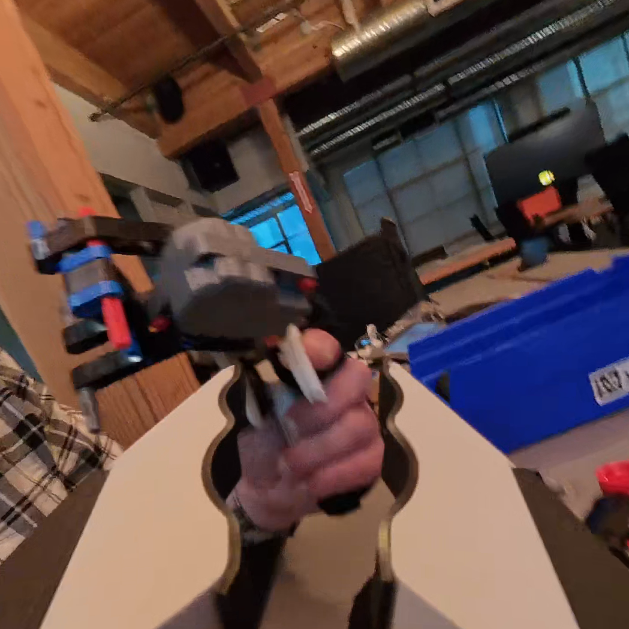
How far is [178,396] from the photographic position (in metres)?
0.81

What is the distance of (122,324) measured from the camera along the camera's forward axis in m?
0.14

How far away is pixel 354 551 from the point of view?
0.38 m

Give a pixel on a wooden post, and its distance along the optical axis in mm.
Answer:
(18, 150), 740 mm

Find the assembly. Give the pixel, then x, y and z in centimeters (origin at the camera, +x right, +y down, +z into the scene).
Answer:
(198,286), at (-3.4, -0.5, 14.5)

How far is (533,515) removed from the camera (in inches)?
3.03

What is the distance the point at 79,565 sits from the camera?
0.217 ft

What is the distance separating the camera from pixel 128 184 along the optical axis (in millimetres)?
4478

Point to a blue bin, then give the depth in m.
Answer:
[597, 336], 0.429 m

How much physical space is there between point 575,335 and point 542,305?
8.34 inches

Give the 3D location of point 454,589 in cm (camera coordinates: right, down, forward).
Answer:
(2.0, 4.0, 6.3)

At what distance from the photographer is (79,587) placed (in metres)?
0.06

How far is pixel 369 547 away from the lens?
376 mm

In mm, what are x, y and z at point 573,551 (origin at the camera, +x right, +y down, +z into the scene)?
(41, 38, 70)
